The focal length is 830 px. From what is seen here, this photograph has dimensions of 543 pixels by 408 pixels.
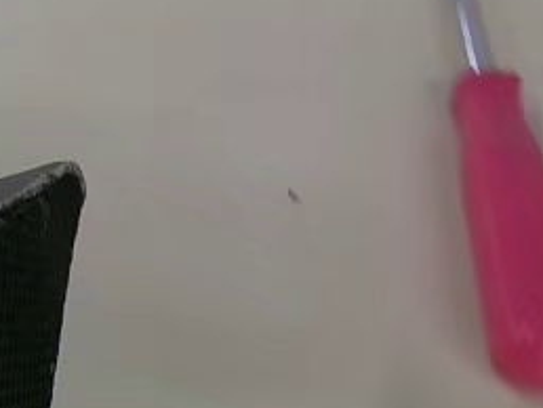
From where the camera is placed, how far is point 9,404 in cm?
7.7

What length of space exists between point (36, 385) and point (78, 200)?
0.02m

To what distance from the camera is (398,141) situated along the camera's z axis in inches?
8.33

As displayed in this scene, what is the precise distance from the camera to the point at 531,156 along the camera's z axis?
0.650 feet

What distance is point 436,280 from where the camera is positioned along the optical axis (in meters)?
0.19

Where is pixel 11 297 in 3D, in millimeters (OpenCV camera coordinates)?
(-24, 9, 78)

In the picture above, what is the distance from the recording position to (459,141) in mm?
208

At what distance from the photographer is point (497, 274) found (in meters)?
0.17

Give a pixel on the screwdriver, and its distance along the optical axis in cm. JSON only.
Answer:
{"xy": [518, 226], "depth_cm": 18.1}

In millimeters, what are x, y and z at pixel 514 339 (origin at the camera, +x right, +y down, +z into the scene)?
(48, 27, 164)

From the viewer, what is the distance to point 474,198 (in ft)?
0.62

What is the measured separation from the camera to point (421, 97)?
221mm
